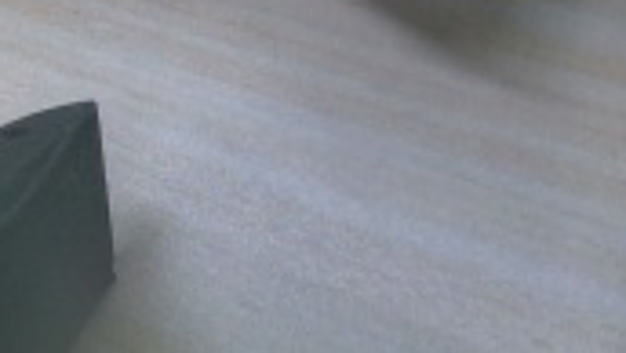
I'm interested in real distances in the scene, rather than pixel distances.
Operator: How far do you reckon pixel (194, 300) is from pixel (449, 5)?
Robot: about 0.058 m
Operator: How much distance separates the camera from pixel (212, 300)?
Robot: about 0.105 m
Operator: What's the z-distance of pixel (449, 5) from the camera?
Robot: about 0.121 m
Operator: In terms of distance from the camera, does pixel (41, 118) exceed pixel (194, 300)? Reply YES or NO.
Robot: NO
